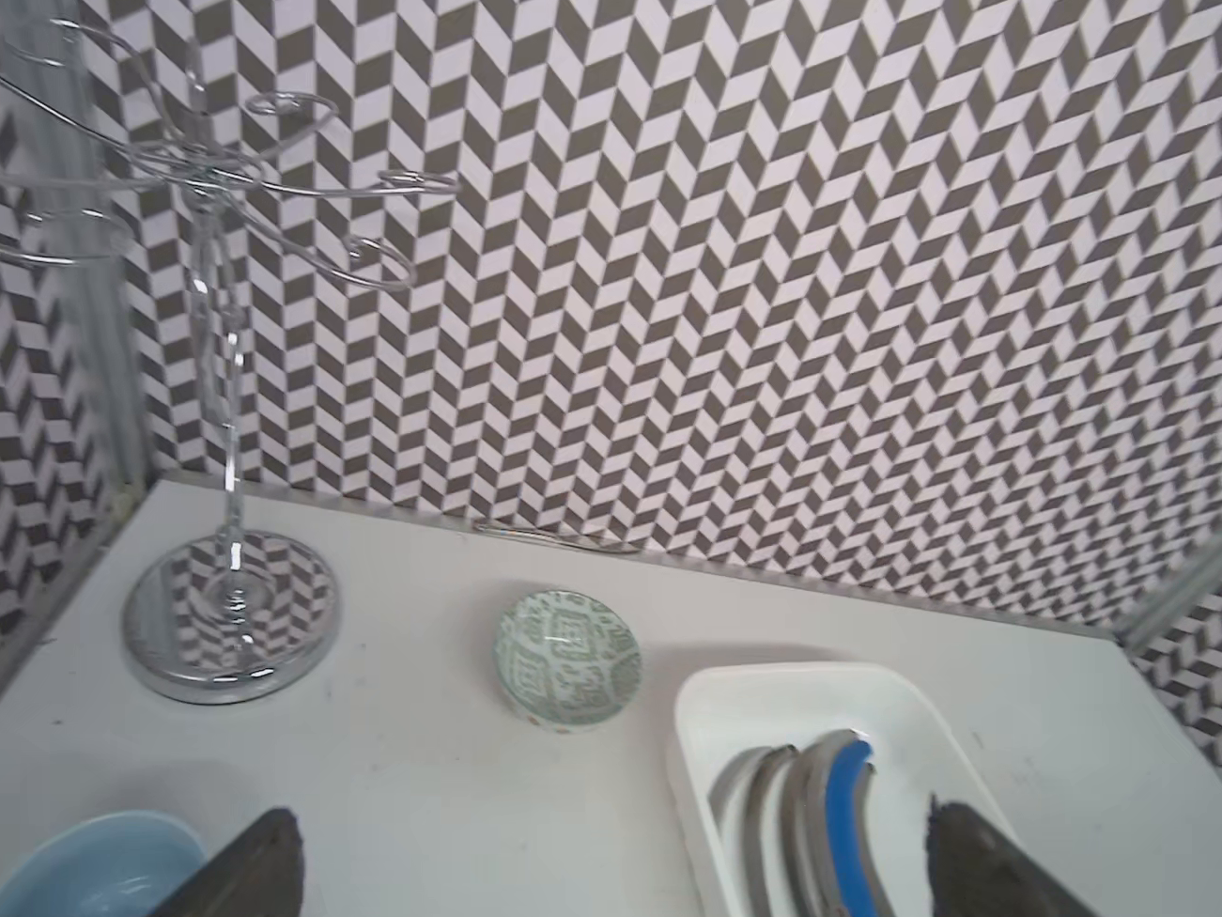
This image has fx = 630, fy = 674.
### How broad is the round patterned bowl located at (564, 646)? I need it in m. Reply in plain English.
The true width of the round patterned bowl located at (564, 646) is 0.116 m.

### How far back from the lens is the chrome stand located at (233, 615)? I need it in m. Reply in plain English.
Relative to the camera, the chrome stand located at (233, 615) sits at a depth of 0.501 m.

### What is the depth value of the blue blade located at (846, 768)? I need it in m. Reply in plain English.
Along the camera's viewing axis, the blue blade located at (846, 768) is 0.544 m out.

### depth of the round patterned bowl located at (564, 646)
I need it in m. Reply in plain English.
From the look of it, the round patterned bowl located at (564, 646) is 0.535 m from the camera.

